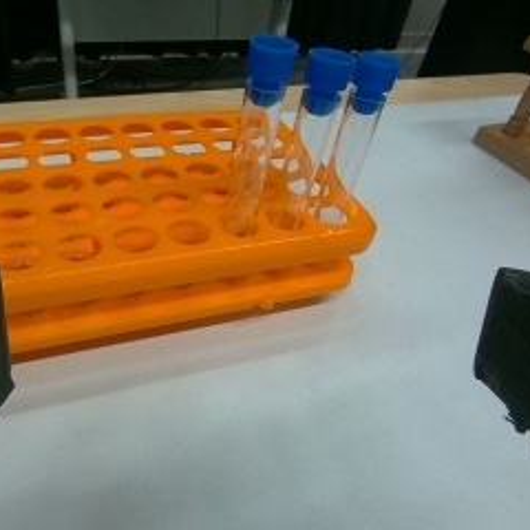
A string stretched from the orange rack at (x=80, y=202) to the blue cap at (x=332, y=62) would measure 4.5 inches.
To fit around the blue cap at (x=332, y=62), the fingers should spread 0.6 inches.
Measured end to end, the blue cap at (x=332, y=62) is approximately 0.8 inches.
